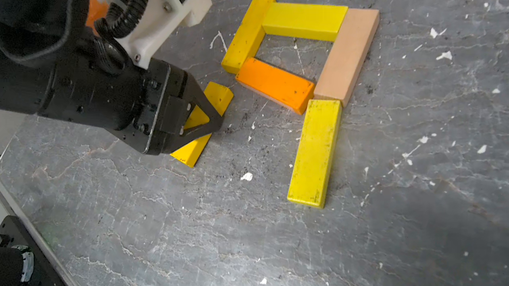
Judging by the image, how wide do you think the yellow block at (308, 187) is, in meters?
0.030 m

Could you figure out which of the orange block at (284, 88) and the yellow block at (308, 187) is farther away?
The orange block

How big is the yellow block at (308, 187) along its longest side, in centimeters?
8.9 cm

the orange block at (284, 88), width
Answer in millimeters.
30 mm

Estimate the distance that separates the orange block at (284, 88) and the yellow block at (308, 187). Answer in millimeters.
99 mm

